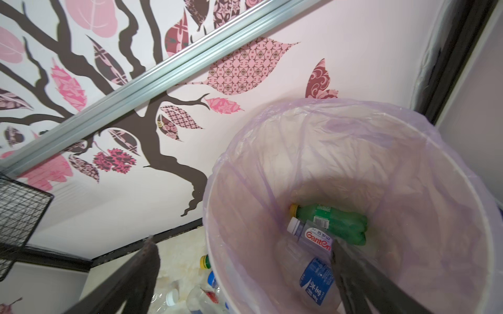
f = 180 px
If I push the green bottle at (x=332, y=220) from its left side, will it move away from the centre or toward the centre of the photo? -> Away from the centre.
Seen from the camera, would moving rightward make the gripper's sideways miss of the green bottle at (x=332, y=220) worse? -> No.
